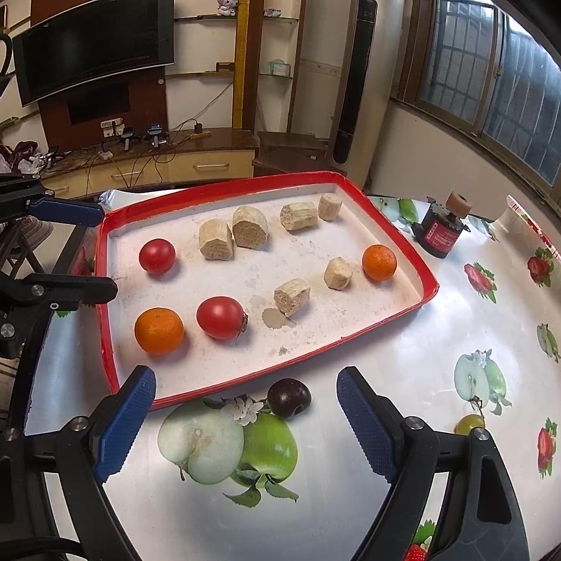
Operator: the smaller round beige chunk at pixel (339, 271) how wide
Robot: ~2.4 cm
